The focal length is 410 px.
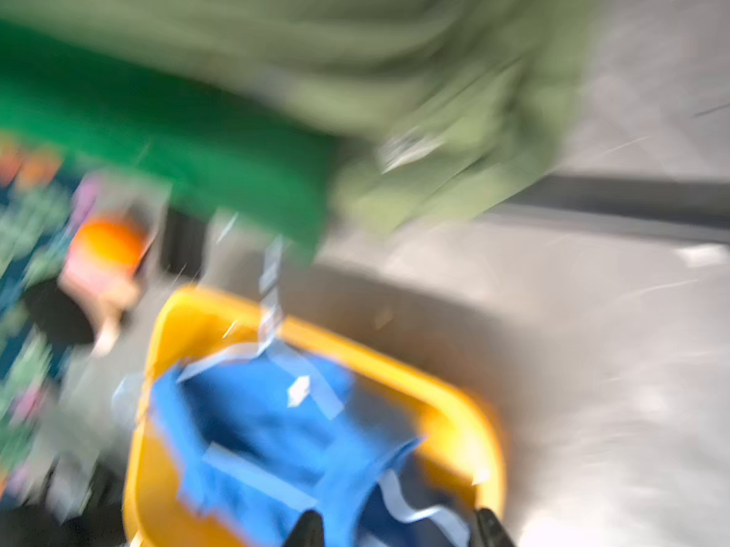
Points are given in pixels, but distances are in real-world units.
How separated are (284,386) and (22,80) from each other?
0.258m

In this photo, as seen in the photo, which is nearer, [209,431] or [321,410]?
[321,410]

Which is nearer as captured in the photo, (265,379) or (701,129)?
(701,129)

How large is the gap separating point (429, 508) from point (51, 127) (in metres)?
0.278

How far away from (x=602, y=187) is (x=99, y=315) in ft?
1.905

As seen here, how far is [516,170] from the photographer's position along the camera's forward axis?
0.276m

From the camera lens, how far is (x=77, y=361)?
66.8 centimetres

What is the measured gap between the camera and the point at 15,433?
708mm

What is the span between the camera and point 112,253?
0.528 meters

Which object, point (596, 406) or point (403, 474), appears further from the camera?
point (403, 474)

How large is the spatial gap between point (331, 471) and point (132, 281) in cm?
41.7

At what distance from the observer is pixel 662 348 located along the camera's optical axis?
0.782 feet

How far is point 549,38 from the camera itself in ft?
0.941

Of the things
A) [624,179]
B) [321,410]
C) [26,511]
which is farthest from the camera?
[26,511]

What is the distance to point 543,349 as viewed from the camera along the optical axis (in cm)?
27.5

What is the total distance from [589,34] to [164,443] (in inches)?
19.67

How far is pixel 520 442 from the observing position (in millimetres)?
278

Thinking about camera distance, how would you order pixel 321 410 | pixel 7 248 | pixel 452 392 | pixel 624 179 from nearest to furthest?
1. pixel 452 392
2. pixel 624 179
3. pixel 321 410
4. pixel 7 248

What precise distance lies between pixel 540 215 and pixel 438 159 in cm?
8.0

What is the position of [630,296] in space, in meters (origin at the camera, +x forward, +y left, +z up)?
(0.251, -0.167, -0.014)

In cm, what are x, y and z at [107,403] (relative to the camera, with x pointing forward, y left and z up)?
(60.6, 37.1, -17.7)

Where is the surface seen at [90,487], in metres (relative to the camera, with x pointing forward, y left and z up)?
(0.586, 0.386, -0.284)

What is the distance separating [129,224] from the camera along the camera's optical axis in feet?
1.812
